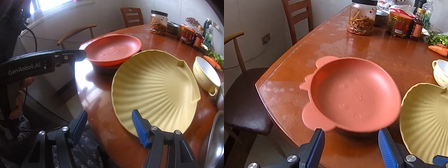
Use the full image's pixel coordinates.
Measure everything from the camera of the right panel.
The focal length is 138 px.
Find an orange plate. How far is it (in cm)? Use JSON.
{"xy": [354, 96], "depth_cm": 22.2}
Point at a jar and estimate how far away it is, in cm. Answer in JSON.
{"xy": [399, 25], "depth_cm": 48.8}
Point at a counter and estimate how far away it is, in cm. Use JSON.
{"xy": [377, 51], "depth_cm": 39.3}
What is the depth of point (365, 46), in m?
0.410
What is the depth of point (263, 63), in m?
1.066
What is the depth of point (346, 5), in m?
1.110
